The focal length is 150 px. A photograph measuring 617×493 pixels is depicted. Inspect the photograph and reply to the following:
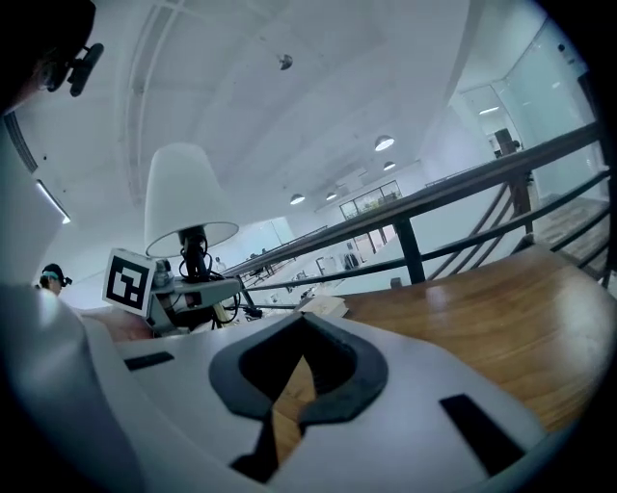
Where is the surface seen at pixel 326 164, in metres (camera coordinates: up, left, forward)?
(2.762, -0.620, 4.594)

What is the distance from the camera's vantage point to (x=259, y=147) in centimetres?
307.2

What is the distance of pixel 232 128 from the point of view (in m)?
2.231

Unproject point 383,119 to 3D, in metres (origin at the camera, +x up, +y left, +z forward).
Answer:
(3.450, -2.067, 3.016)

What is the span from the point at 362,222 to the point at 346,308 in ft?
1.078

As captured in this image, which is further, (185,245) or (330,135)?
(330,135)

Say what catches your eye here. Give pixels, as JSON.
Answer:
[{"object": "lamp", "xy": [186, 197]}]

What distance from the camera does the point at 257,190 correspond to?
4597 mm

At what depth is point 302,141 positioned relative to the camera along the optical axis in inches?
132.07

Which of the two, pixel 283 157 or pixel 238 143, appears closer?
pixel 238 143

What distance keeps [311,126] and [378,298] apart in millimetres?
3959

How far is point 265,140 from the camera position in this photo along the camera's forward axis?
2.907 m

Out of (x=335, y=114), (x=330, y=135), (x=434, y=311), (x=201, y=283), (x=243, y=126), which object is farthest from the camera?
(x=330, y=135)

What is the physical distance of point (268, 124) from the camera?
2523mm

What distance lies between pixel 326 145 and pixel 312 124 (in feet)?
3.135

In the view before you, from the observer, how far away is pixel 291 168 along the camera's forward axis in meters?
4.285

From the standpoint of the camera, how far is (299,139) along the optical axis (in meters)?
3.265

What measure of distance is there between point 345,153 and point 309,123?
1859 millimetres
